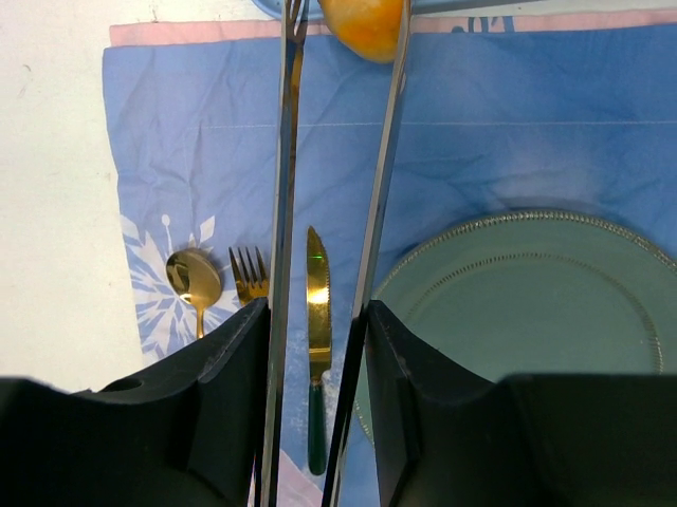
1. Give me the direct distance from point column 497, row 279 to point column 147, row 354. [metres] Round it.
Approx. 0.26 metres
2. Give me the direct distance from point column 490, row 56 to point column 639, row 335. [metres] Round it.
Approx. 0.19 metres
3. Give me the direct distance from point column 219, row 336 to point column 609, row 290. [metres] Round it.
Approx. 0.24 metres
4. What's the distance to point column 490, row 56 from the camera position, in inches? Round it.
Approx. 9 inches
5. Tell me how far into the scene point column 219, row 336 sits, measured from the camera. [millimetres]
Approx. 106 millimetres
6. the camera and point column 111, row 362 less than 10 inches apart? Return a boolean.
False
